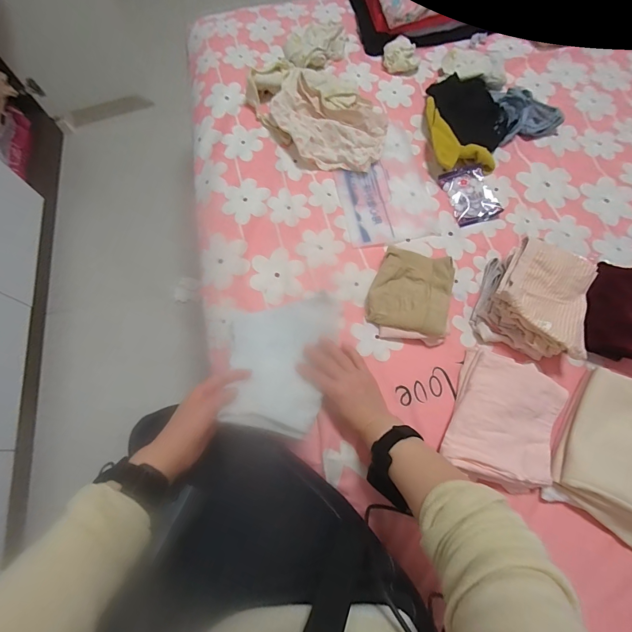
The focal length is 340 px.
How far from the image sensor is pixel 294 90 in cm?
64.3

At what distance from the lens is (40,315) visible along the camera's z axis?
3.295 feet

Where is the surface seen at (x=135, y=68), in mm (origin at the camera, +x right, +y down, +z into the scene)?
(-685, -939, 1298)

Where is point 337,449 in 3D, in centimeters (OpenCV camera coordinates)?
(2.9, 18.7, 47.6)

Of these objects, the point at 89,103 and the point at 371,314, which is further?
the point at 89,103

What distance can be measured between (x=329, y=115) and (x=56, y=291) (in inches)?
38.93

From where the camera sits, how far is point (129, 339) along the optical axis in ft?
3.750

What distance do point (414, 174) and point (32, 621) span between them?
2.335 feet

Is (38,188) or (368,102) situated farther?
(38,188)

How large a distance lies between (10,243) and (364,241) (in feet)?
3.224

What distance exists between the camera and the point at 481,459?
0.442 meters

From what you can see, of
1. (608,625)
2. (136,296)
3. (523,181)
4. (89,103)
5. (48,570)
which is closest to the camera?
(48,570)

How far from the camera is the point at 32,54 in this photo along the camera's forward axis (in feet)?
3.445

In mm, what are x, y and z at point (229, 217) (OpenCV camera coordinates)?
(-150, -171, 597)

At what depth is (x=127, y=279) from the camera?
3.574ft

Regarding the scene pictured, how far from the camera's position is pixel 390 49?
2.236 ft

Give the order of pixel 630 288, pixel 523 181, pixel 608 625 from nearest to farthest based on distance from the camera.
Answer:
pixel 608 625
pixel 630 288
pixel 523 181

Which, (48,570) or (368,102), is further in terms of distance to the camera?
(368,102)

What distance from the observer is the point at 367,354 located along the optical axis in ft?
1.719

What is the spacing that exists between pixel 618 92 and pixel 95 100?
62.52 inches

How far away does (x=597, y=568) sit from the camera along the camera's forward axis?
1.439ft

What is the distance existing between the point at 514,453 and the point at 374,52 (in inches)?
31.60

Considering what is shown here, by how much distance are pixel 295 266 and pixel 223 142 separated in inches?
11.62
